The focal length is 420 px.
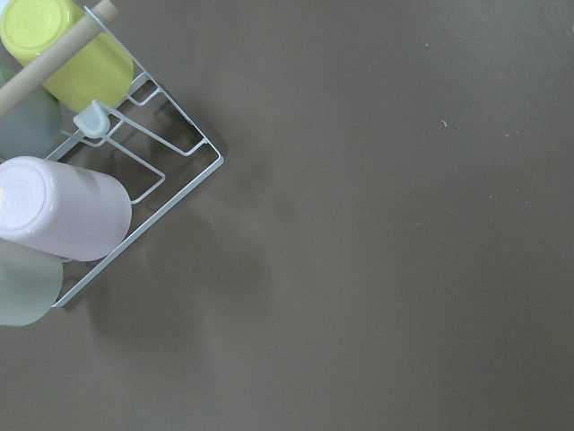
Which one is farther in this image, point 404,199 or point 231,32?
point 231,32

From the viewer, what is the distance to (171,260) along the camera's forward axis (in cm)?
42.0

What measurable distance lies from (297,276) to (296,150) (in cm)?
12.7

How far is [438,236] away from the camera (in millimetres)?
399

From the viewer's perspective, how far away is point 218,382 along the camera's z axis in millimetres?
396

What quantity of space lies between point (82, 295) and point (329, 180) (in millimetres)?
276

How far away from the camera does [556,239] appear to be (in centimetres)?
38.9

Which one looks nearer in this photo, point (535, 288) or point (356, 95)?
point (535, 288)

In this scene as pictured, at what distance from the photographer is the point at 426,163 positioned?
1.353 feet

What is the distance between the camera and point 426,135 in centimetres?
41.7

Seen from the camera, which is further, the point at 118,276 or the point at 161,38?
the point at 161,38

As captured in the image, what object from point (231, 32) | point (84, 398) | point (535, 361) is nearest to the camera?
point (535, 361)

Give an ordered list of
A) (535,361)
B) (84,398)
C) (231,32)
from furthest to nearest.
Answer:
1. (231,32)
2. (84,398)
3. (535,361)

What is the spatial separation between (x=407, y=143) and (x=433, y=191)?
0.180 ft

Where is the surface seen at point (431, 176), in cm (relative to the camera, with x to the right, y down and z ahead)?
(14.2, -4.1, 41.0)

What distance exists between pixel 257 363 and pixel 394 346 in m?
0.128

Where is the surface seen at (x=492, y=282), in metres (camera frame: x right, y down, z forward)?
(0.191, 0.060, 0.388)

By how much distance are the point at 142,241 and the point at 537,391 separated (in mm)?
397

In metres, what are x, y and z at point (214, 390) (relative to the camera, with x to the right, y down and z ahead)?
(-0.069, 0.163, 0.395)

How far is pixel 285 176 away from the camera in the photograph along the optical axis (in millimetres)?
424

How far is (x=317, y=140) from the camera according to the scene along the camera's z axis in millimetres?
427

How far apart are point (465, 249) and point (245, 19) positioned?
1.093ft

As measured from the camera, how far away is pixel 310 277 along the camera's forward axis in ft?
1.325
